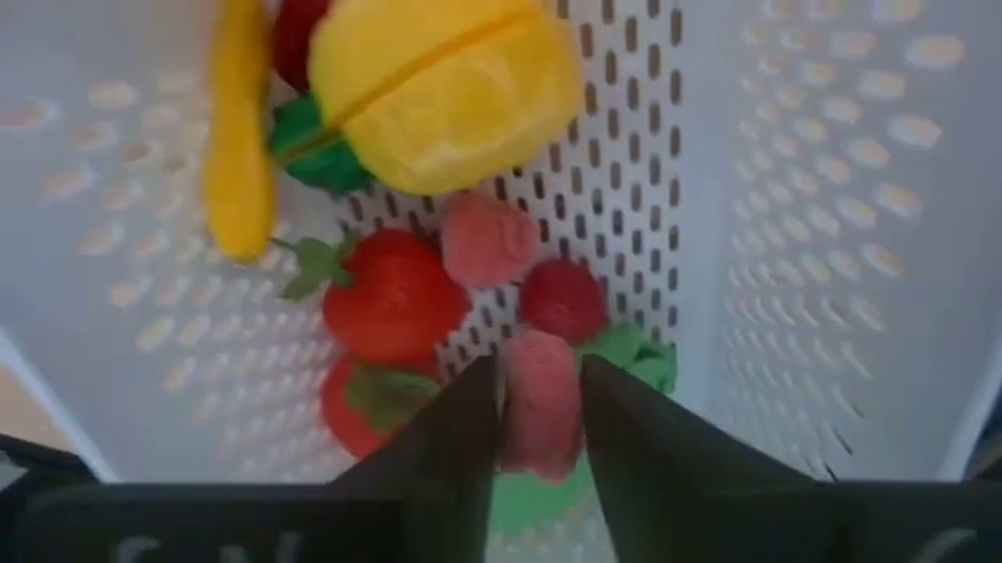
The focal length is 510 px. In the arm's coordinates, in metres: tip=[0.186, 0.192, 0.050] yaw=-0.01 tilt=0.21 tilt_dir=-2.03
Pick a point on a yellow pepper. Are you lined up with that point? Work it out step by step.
Yellow pepper: pixel (446, 75)
Spot straight below the gripper: (546, 369)
Gap right in the image ~ -0.022 m
Gap up in the image ~ 0.056 m
Image right, in the arm's axes = (cos(yaw), sin(yaw)) = (cos(-0.01), sin(-0.01)) = (1.000, -0.010)
Image up, in the arm's axes = (-sin(yaw), cos(yaw)) = (0.010, 1.000)
Move = gap right * image right + gap up * image up = -0.022 * (1.000, -0.010) + 0.056 * (0.010, 1.000) = (-0.021, 0.056) m
New position = tip + move = (0.186, 0.192) + (-0.021, 0.056) = (0.165, 0.248) m
Distance to move = sqrt((-0.021)**2 + 0.056**2) = 0.060 m
Lined up (within 0.02 m)? 0.060 >= 0.02, so no
